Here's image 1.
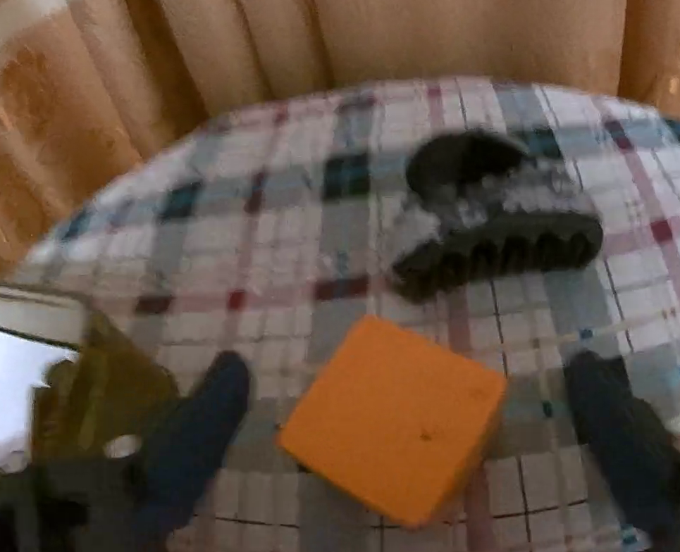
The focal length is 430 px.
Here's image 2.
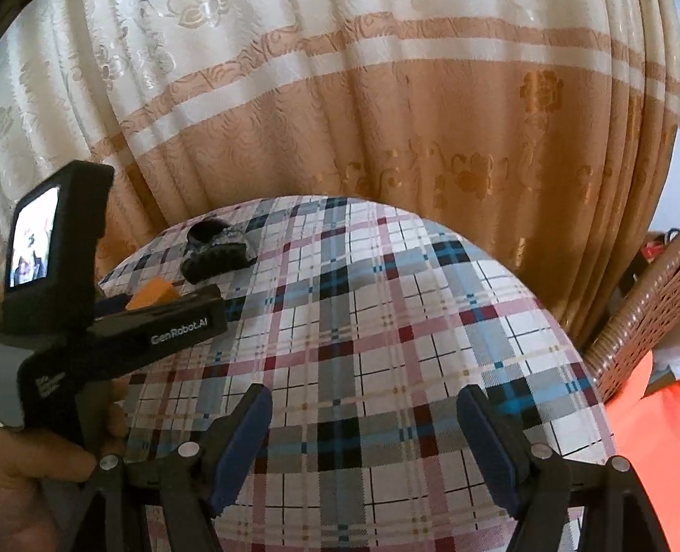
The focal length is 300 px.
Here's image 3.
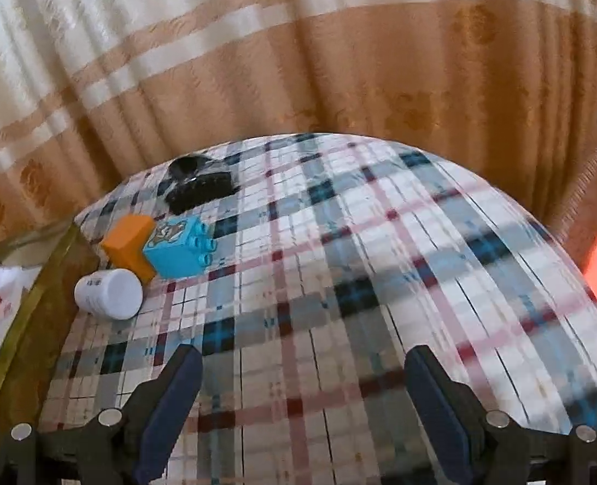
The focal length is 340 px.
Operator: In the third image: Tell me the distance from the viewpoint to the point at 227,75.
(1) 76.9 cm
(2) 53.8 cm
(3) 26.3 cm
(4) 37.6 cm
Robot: 4
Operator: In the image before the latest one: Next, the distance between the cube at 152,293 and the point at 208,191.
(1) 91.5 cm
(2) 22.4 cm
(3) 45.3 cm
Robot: 2
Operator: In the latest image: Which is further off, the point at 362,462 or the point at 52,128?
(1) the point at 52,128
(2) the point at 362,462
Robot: 1
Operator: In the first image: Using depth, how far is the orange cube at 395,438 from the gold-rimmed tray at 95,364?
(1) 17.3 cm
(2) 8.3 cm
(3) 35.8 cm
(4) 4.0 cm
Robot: 2
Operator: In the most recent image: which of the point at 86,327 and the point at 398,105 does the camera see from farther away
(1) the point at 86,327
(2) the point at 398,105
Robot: 2
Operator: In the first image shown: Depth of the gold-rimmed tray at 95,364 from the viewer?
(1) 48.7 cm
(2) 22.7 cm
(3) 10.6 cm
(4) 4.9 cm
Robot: 3
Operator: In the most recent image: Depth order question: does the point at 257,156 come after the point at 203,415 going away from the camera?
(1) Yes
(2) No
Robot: 1
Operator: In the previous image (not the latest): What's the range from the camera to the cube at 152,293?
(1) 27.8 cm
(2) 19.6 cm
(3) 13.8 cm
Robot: 2
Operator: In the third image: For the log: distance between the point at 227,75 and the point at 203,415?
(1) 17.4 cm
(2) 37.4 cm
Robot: 2
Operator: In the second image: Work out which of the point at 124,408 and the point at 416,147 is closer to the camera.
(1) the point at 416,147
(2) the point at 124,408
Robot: 2
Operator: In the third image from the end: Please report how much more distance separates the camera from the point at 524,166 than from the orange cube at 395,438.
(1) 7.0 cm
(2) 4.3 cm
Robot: 2
